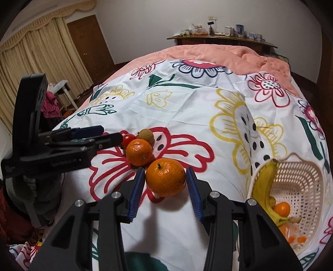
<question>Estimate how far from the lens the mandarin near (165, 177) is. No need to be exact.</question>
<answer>~0.11 m</answer>
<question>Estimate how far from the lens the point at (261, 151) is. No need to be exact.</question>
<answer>~0.23 m</answer>
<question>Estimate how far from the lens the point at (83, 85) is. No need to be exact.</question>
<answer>~2.59 m</answer>
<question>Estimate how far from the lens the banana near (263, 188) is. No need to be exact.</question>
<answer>~0.14 m</answer>
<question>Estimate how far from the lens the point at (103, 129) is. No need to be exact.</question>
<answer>~0.21 m</answer>
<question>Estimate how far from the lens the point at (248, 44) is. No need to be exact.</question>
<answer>~1.34 m</answer>
